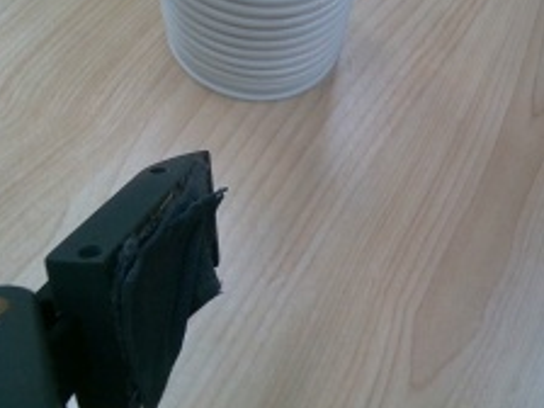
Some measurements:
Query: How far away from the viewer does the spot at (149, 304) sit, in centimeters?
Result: About 6.6 cm
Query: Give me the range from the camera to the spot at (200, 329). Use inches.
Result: About 6.9 in
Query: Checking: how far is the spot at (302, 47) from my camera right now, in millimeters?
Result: About 186 mm
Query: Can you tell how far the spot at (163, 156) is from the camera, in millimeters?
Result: About 200 mm
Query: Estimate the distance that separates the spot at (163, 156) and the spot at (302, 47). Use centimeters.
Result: About 6.4 cm
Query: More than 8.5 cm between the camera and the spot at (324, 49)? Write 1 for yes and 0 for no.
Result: 1
